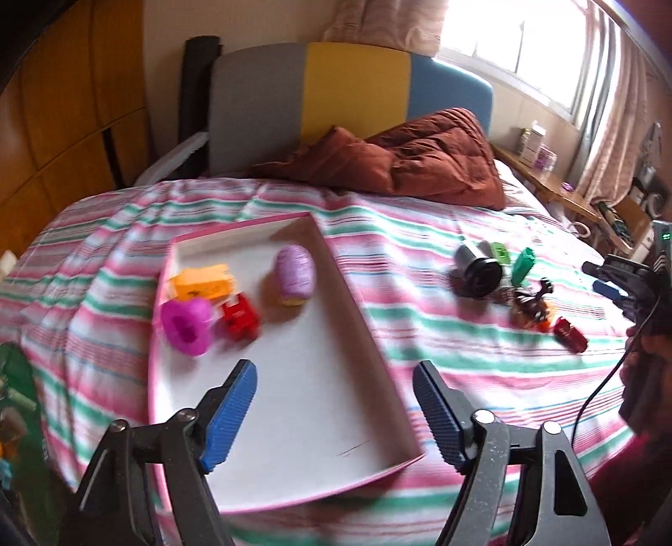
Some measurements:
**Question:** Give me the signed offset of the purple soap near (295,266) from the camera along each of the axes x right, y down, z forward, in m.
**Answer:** (-0.039, -0.027, 0.255)

